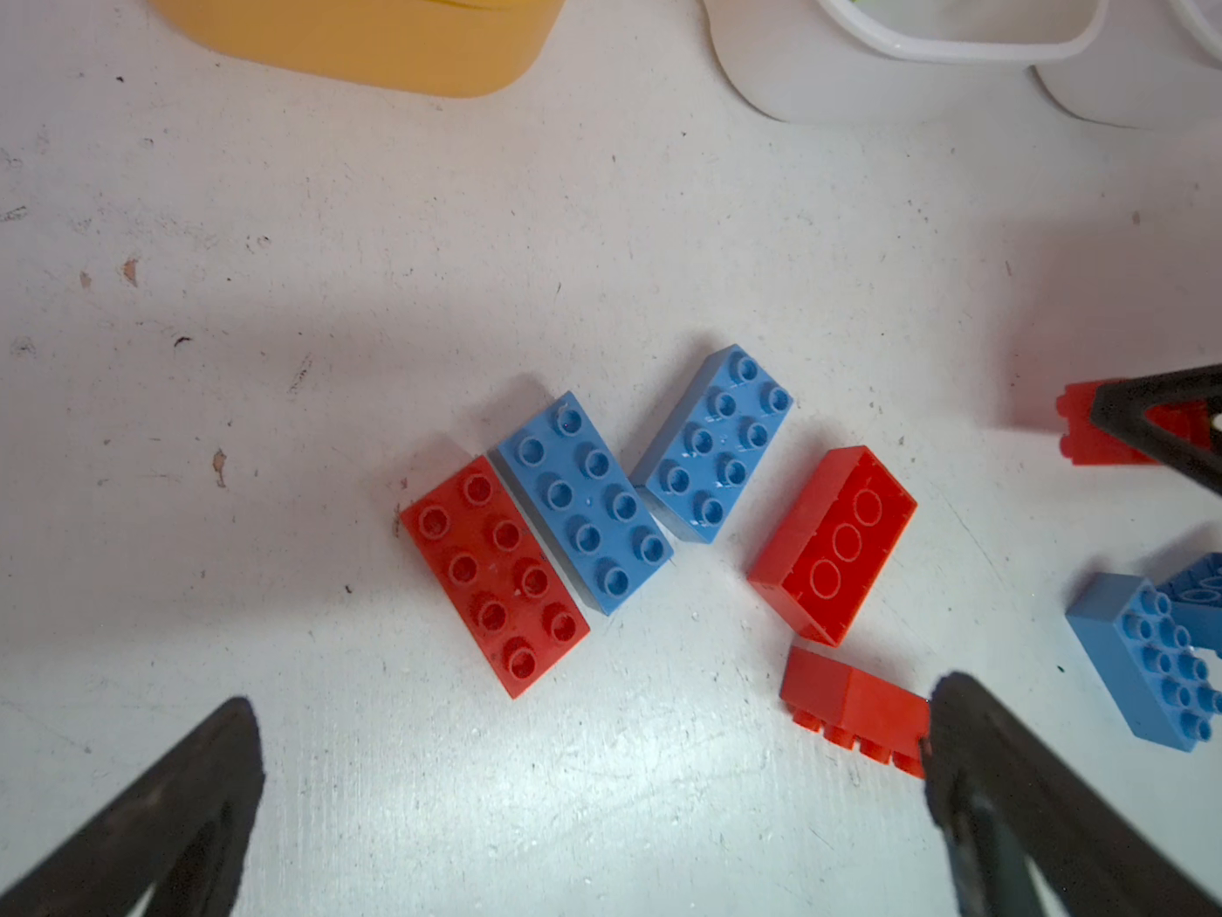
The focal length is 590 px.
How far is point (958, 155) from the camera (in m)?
0.295
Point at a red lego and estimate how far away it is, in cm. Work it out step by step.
Pixel: (483, 554)
Edges: (441, 484), (553, 665)
Size in the image = sqrt((553 - 441)^2 + (665 - 484)^2) = 213 px
Real size: about 6.3 cm
Depth = focal length * real size / size in the image = 590 * 6.3 / 213 = 17.5 cm
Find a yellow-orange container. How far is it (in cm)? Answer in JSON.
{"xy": [420, 1], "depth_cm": 16.3}
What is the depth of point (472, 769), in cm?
19.0
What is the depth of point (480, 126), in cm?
22.5
